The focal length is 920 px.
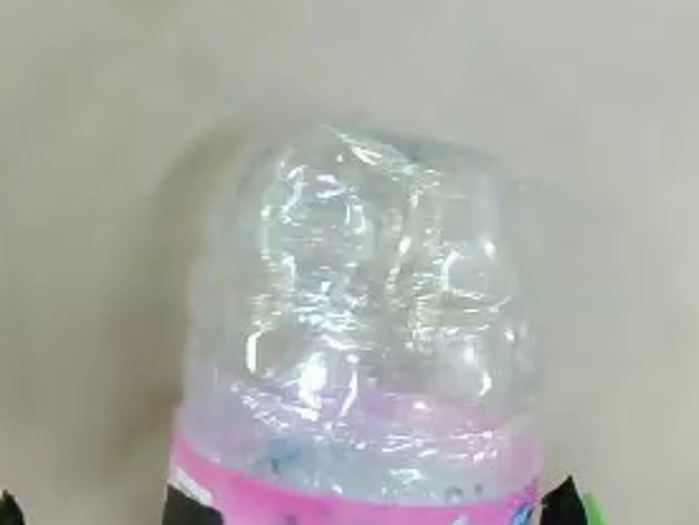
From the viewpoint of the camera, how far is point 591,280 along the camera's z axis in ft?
0.56

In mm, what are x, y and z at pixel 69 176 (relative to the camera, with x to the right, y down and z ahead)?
(-48, -15, 153)

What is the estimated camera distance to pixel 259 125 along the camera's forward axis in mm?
156

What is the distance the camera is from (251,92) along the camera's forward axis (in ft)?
0.51

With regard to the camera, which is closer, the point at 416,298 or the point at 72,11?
the point at 416,298

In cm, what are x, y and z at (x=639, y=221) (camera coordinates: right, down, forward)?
(5.6, -0.8, 17.0)

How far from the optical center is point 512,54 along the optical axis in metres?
0.16

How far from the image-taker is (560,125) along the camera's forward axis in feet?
0.54

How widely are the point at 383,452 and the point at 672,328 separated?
0.09 metres

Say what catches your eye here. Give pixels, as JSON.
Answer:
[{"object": "clear plastic bottle", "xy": [348, 498]}]

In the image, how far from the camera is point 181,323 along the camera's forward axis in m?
0.16

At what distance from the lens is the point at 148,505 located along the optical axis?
0.546 feet

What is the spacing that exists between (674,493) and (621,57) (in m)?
0.09

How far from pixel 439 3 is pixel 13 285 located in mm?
90

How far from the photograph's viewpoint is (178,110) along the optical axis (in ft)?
0.51

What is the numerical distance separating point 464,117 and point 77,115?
0.07 metres

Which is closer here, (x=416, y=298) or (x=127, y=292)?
(x=416, y=298)

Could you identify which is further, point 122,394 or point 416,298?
point 122,394
